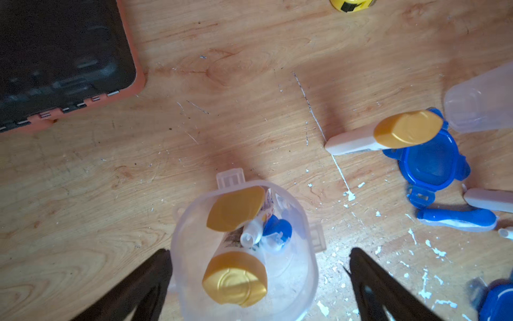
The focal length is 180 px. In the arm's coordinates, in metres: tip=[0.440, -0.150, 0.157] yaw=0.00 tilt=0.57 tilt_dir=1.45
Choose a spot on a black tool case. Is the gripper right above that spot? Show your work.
Black tool case: pixel (61, 55)
Spot straight below the gripper: (251, 208)
Error right in the image ≈ -0.186 m
Error up in the image ≈ 0.149 m
Image right, in the arm's axes = (cos(yaw), sin(yaw)) = (cos(0.00), sin(0.00)) = (1.000, 0.000)
Image up, in the arm's axes = (-sin(yaw), cos(yaw)) = (0.000, 1.000)
Move = error right × image right + error up × image up = -0.186 × (1.000, 0.000) + 0.149 × (0.000, 1.000) = (-0.186, 0.149) m
New position = tip + move = (0.440, -0.150) + (-0.186, 0.149) = (0.254, -0.001) m
Distance to move = √((-0.186)² + 0.149²) = 0.238 m
Lined up (within 0.02 m)? 0.238 ≥ 0.02, so no
